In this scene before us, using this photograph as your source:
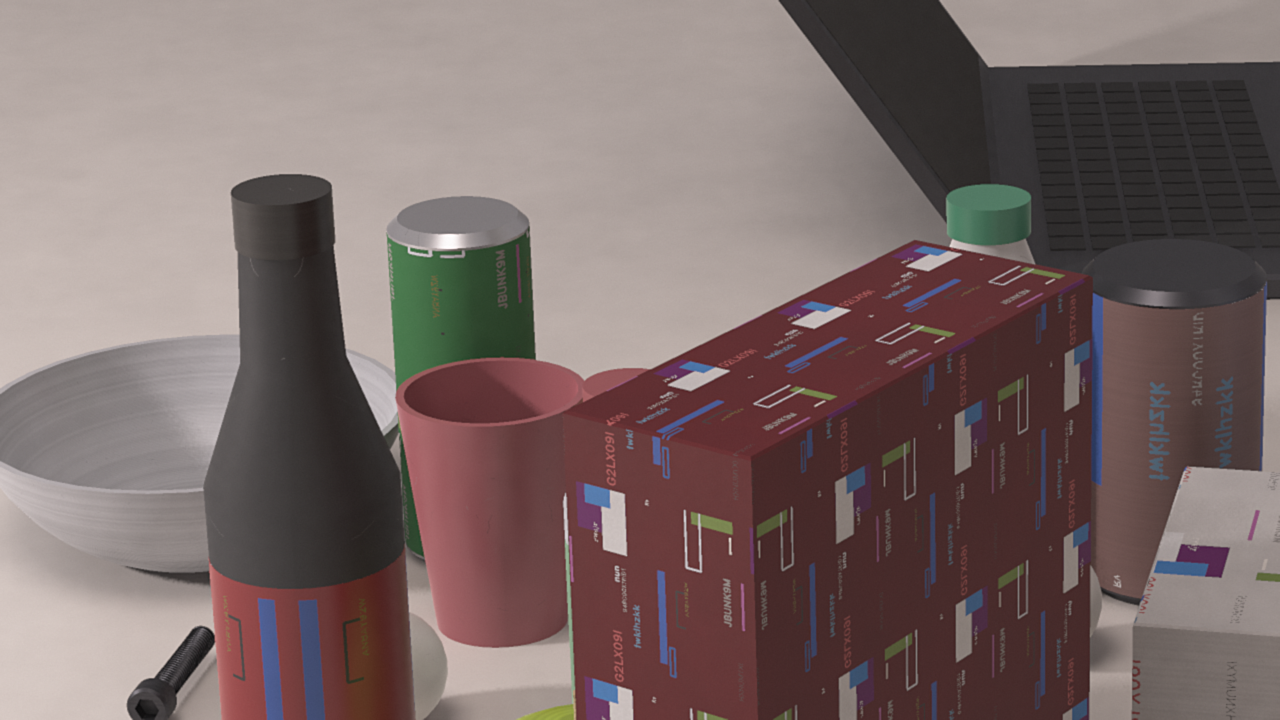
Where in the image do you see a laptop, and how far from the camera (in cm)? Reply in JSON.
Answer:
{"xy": [1066, 133], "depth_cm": 187.8}

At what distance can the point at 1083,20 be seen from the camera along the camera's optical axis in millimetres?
2118

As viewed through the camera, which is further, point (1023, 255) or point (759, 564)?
point (1023, 255)

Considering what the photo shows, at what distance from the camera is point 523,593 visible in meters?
1.36

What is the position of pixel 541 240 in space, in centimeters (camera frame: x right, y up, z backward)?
(-4.7, 5.6, -179.2)

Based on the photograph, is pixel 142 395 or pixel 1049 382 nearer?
pixel 1049 382

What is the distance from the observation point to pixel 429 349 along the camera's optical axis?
1397 mm

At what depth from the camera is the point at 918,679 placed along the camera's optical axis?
1.05m

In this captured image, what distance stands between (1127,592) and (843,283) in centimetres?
33.1

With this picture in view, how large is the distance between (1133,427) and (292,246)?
37.1 cm

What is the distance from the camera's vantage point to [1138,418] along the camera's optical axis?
135.0cm

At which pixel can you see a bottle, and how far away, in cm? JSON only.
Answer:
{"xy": [302, 488], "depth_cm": 112.7}

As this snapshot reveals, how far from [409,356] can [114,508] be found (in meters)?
0.12

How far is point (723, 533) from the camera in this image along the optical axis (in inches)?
38.45

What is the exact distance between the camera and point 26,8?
2221mm

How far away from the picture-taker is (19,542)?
147.1 cm

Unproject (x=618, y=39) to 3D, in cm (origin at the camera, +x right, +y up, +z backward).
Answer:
(-1.2, 17.9, -211.4)

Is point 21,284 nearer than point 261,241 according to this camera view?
No

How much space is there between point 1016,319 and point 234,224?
23.6 cm
